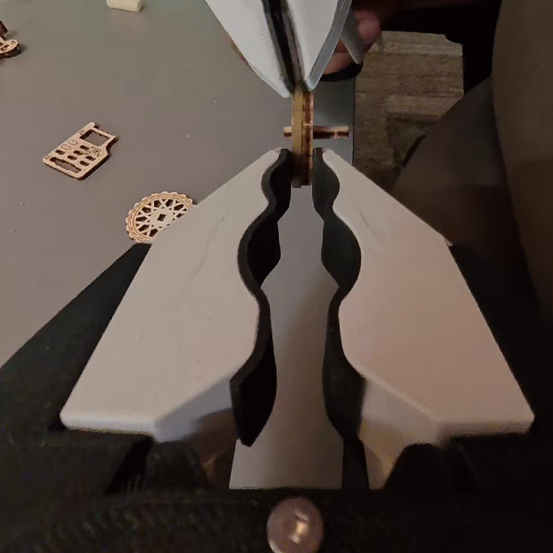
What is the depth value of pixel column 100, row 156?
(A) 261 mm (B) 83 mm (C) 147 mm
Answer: A
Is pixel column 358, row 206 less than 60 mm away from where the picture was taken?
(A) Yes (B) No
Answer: B
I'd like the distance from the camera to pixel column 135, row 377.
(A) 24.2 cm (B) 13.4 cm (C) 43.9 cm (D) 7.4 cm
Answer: D
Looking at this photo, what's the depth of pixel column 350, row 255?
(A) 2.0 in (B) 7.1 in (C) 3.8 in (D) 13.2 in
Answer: C
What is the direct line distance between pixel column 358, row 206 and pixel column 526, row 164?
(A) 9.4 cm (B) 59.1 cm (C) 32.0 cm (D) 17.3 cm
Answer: A
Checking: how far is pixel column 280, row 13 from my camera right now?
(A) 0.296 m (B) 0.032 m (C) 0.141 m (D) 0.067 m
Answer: C
